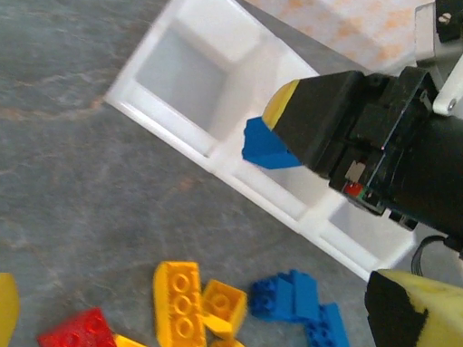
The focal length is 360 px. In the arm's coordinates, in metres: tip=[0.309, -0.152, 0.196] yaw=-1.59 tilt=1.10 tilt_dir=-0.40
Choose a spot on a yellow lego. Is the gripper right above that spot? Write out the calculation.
Yellow lego: pixel (180, 326)
Where the gripper would land: (22, 332)
Error right in the image ≈ 0.108 m
Error up in the image ≈ 0.007 m
Image right, in the arm's axes = (cos(yaw), sin(yaw)) = (cos(-1.59), sin(-1.59)) = (-0.019, -1.000)
Image up, in the arm's axes = (-sin(yaw), cos(yaw)) = (1.000, -0.019)
Move = error right × image right + error up × image up = 0.108 × (-0.019, -1.000) + 0.007 × (1.000, -0.019) = (0.005, -0.108) m
New position = tip + move = (0.309, -0.152) + (0.005, -0.108) = (0.314, -0.260) m
Distance to move = √(0.005² + (-0.108)²) = 0.108 m
Lined up (within 0.02 m)? 0.108 ≥ 0.02, so no
